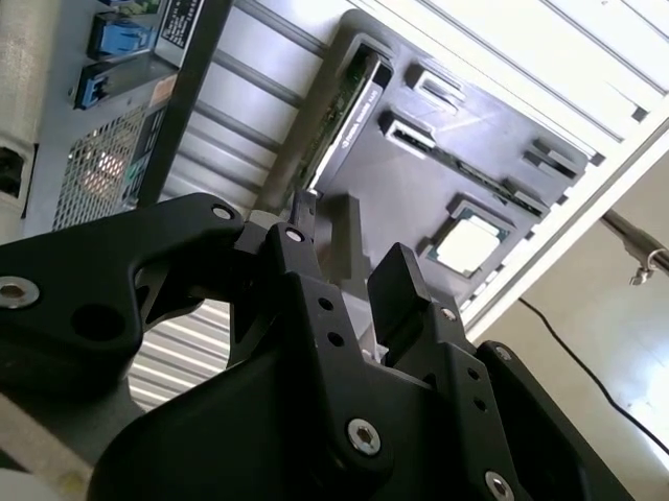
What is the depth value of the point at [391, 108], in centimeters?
About 30.1 centimeters from the camera.
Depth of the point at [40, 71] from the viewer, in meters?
The camera is 0.135 meters from the point at [40, 71].
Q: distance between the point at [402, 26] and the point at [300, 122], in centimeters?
Around 9.6 centimeters.
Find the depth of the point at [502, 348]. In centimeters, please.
It's roughly 11.6 centimeters from the lens.
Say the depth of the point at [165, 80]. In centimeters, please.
About 25.8 centimeters from the camera.
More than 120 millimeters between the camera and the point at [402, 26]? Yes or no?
Yes
